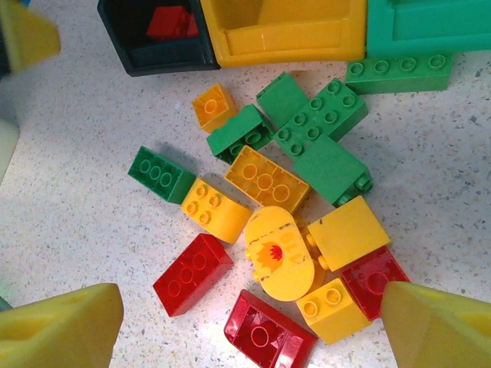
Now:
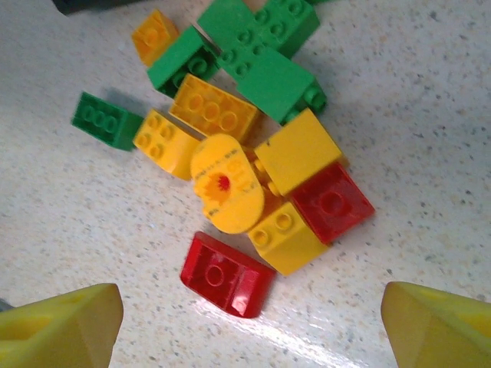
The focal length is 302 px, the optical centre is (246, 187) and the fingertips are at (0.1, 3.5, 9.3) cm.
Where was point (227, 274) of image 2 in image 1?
[272, 336]
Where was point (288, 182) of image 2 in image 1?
[338, 259]
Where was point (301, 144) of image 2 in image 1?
[352, 227]
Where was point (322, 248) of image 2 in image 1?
[366, 323]
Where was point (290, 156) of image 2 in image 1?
[341, 236]
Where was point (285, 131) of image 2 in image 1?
[337, 212]
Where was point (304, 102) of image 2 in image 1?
[356, 187]
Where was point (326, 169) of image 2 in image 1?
[375, 252]
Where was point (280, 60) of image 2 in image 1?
[333, 146]
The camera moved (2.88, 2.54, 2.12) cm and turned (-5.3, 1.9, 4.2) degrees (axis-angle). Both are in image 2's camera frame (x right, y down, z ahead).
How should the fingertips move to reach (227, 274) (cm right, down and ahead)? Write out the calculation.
Same point in image 1: (272, 336)
Lens distortion: small
Without the rotation = (272, 336) rotated by (5.3, -1.9, -4.2) degrees = (270, 301)
Disparity in x = 270 - 227 = 43 px
Pixels from centre = 270 - 246 = 24 px
Depth = (focal length · move right - pixels from centre · move ahead) / disparity = (302 · 2.88 - 24 · 2.12) / 43 = (869.76 - 50.88) / 43 = 818.88 / 43 = 19.0 cm
Right of the camera = (x - centre x) · depth / focal length = (227 - 246) · 19.0 / 302 = -1.2 cm
Down from the camera = (y - centre y) · depth / focal length = (274 - 187) · 19.0 / 302 = 5.5 cm
From the fingertips = (right, down, depth) - fingertips = (-1.2, 5.5, 19.0) - (0.1, 3.5, 9.3) = (-1.3, 2.0, 9.7) cm
Between the fingers? no
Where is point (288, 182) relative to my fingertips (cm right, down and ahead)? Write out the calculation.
Same point in image 1: (338, 259)
Lens distortion: small
Without the rotation = (338, 259) rotated by (5.3, -1.9, -4.2) degrees = (330, 223)
Disparity in x = 330 - 288 = 42 px
Pixels from centre = 330 - 246 = 84 px
Depth = (focal length · move right - pixels from centre · move ahead) / disparity = (302 · 2.88 - 84 · 2.12) / 42 = (869.76 - 178.08) / 42 = 691.68 / 42 = 16.5 cm
Right of the camera = (x - centre x) · depth / focal length = (288 - 246) · 16.5 / 302 = 2.3 cm
Down from the camera = (y - centre y) · depth / focal length = (182 - 187) · 16.5 / 302 = -0.3 cm
From the fingertips = (right, down, depth) - fingertips = (2.3, -0.3, 16.5) - (0.1, 3.5, 9.3) = (2.2, -3.8, 7.2) cm
Between the fingers? no
